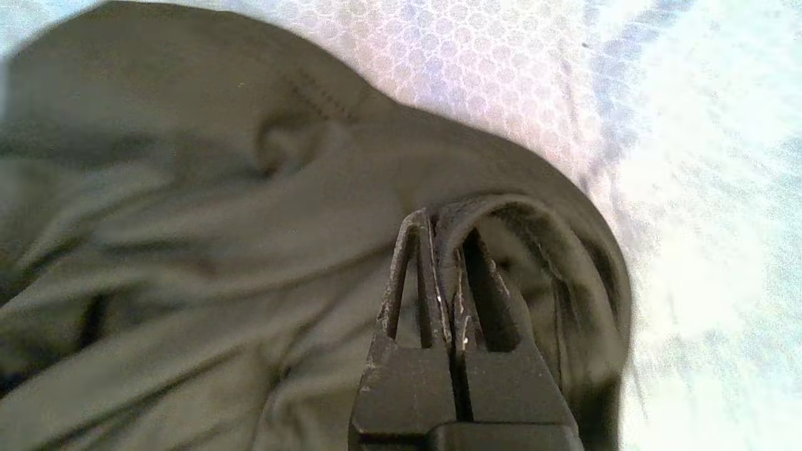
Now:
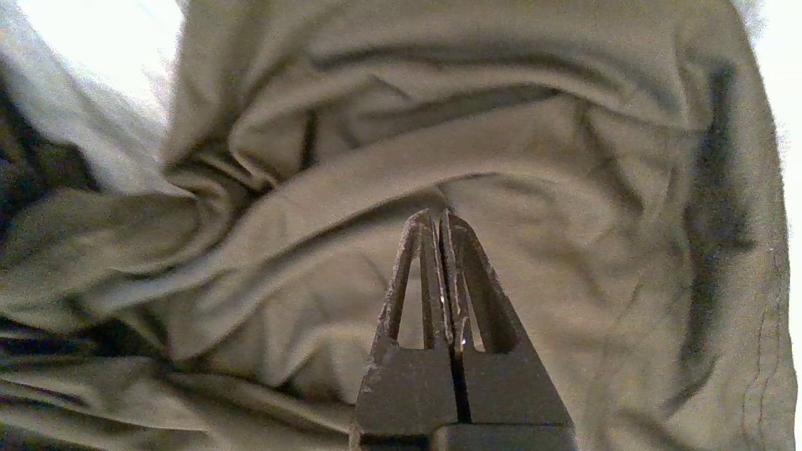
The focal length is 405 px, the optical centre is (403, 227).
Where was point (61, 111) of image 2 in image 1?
out of view
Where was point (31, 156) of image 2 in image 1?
out of view
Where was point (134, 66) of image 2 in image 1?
out of view
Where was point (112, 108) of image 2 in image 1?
out of view
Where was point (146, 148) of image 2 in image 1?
out of view
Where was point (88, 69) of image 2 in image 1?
out of view
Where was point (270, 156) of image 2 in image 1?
[33, 341]
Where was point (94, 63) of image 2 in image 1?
out of view
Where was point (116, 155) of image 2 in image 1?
out of view
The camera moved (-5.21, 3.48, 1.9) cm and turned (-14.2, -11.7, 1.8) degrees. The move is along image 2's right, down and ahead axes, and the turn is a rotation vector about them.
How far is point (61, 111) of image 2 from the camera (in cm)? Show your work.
Match in image 1: out of view, so can't triangulate
Depth ≈ 19.9 cm
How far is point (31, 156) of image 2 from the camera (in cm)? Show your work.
Match in image 1: out of view, so can't triangulate
Depth ≈ 19.8 cm
